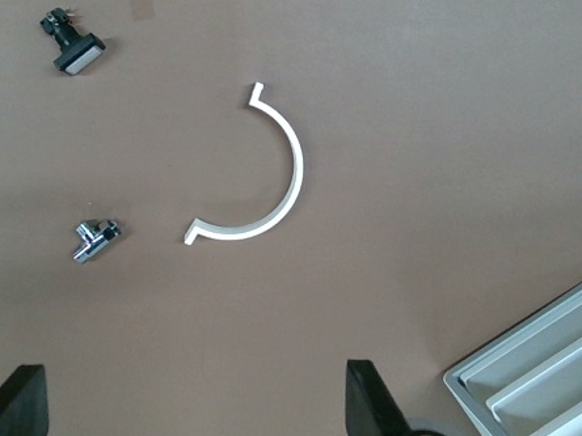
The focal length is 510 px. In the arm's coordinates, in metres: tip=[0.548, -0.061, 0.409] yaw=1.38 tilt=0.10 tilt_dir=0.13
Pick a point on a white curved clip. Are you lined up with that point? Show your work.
White curved clip: pixel (198, 228)
Where the gripper would land: (210, 170)
Gap right in the image ~ -0.014 m
Gap up in the image ~ -0.063 m
Image right, in the arm's axes = (cos(yaw), sin(yaw)) = (cos(1.38), sin(1.38)) = (0.190, 0.982)
Image up, in the arm's axes = (-sin(yaw), cos(yaw)) = (-0.982, 0.190)
Move = gap right * image right + gap up * image up = -0.014 * (0.190, 0.982) + (-0.063) * (-0.982, 0.190) = (0.059, -0.026) m
Goal = tip + move = (0.548, -0.061) + (0.059, -0.026) = (0.607, -0.087) m
Distance to move = sqrt(0.059**2 + (-0.026)**2) = 0.064 m
Lined up (within 0.02 m)? 0.064 >= 0.02, so no
